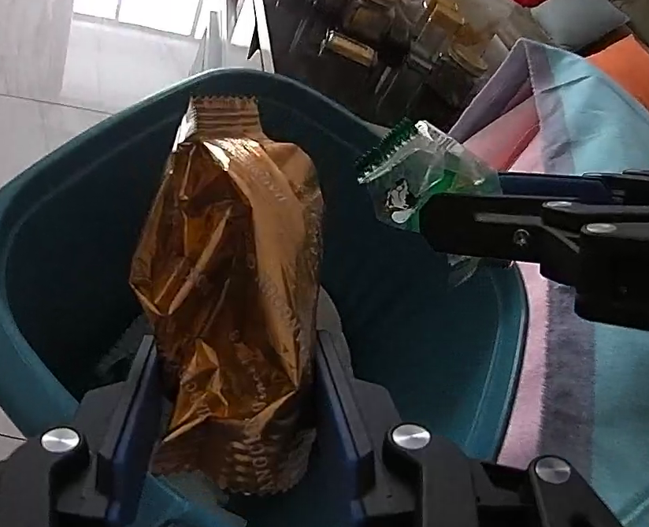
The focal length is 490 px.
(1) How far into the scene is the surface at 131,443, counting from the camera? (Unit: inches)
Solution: 3.0
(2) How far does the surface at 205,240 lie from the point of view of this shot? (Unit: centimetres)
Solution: 10.5
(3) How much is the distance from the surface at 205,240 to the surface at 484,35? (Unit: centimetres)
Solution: 110.1
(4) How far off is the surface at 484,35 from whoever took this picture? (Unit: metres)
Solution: 0.992
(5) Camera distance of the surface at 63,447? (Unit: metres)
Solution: 0.066
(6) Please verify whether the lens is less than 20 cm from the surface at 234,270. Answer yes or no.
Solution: Yes
